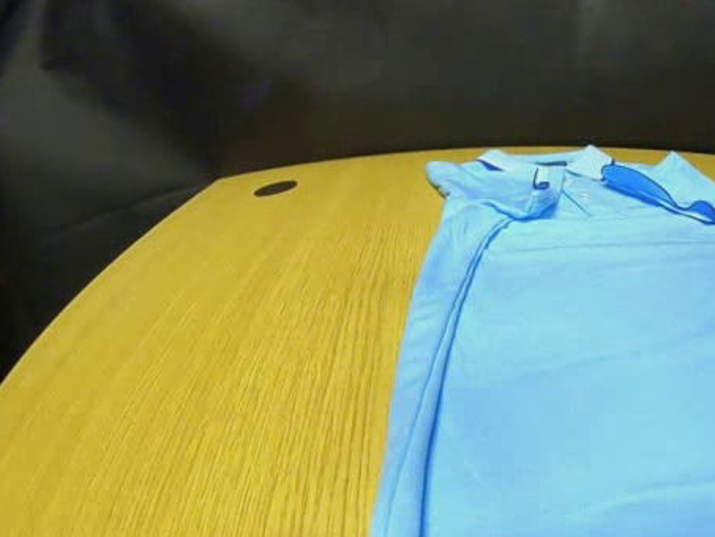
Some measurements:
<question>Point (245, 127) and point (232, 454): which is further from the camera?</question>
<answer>Between point (245, 127) and point (232, 454), the greater distance from the camera belongs to point (245, 127).</answer>
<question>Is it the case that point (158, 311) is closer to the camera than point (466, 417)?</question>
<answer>no</answer>
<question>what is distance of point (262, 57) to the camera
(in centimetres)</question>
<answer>From where the picture was taken, point (262, 57) is about 65.3 cm away.</answer>
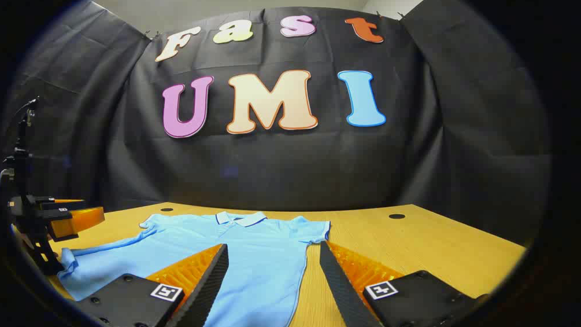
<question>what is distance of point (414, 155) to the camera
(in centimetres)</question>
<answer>From where the picture was taken, point (414, 155) is about 54.4 cm away.</answer>
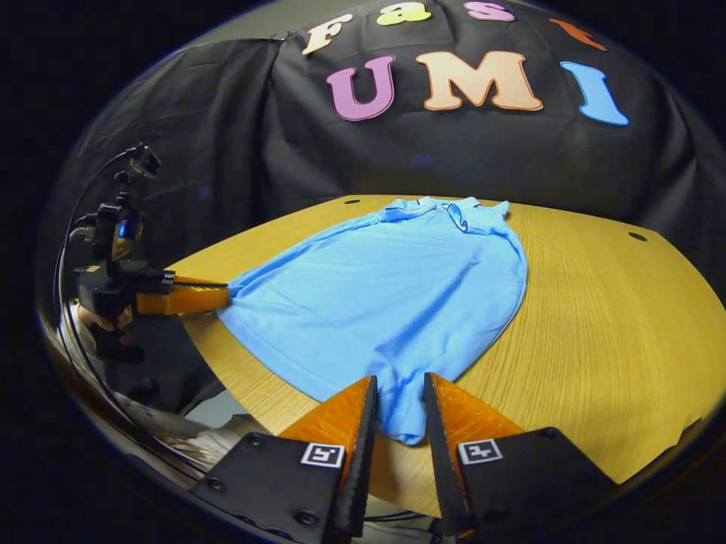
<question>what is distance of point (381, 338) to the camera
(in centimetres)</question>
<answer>From where the picture was taken, point (381, 338) is about 18.9 cm away.</answer>
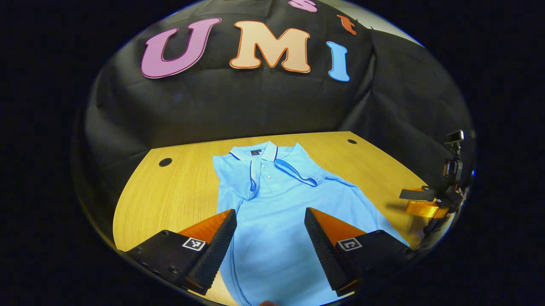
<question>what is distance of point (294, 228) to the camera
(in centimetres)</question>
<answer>From where the picture was taken, point (294, 228) is about 21.3 cm away.</answer>
